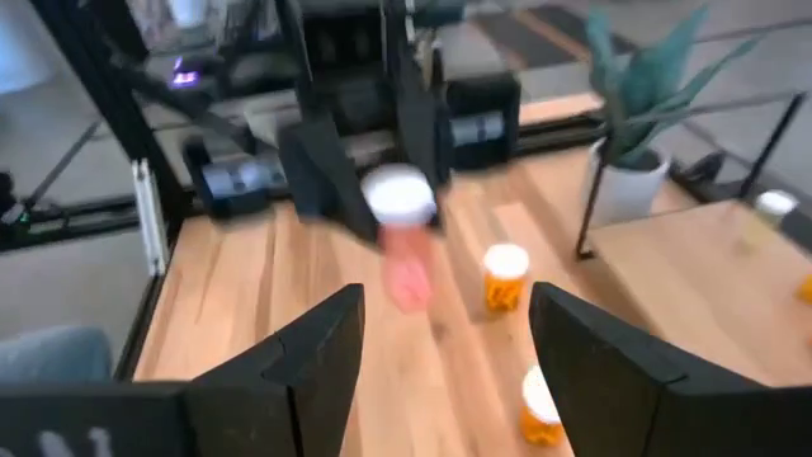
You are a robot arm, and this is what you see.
Horizontally, the pink medicine bottle is offset from the gripper to the left.
From the wrist cam's viewpoint, getting the tool on the pink medicine bottle means going up.
The pink medicine bottle lies ahead of the gripper tips, along the gripper axis, by 7 centimeters.
